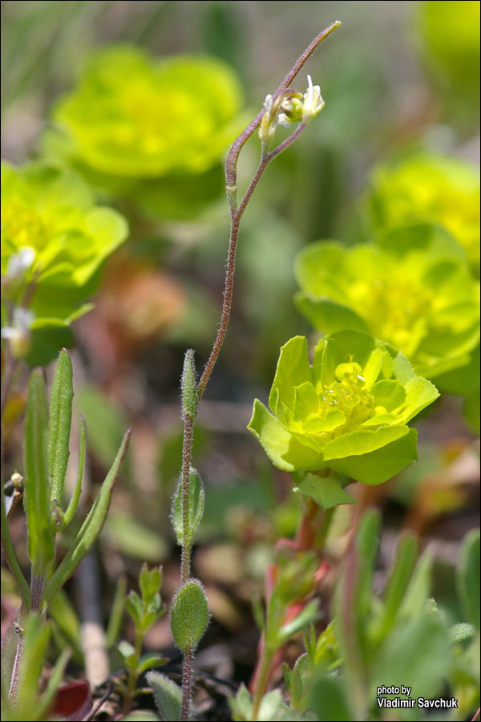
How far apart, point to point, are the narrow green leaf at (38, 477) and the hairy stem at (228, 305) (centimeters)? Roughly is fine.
4 cm.
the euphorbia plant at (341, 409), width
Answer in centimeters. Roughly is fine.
3 cm.
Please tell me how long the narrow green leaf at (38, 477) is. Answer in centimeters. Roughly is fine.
3 cm.
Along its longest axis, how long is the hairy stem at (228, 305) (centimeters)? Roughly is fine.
11 cm.
